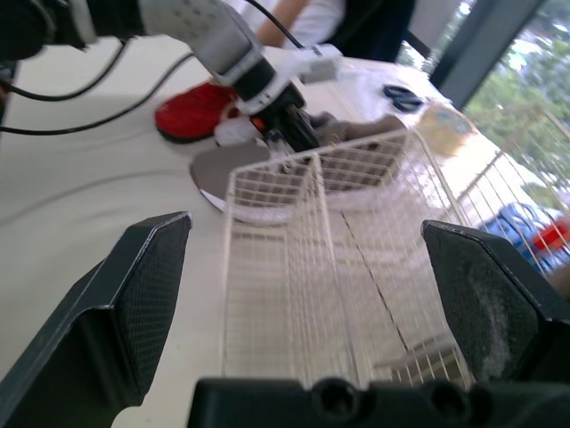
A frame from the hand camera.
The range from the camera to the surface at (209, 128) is 427 millimetres.
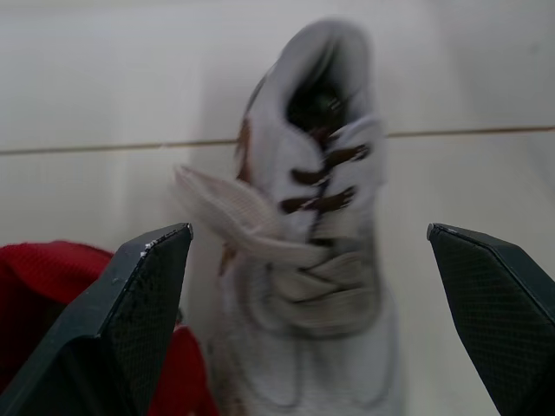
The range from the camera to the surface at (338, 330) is 119 millimetres.
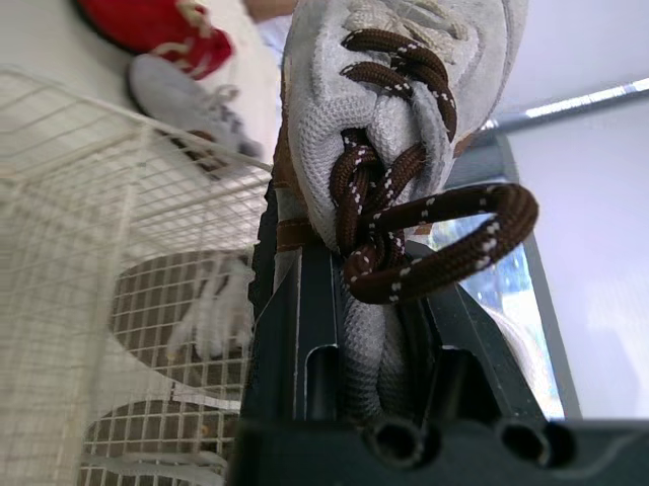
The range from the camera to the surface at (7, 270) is 233 millimetres.
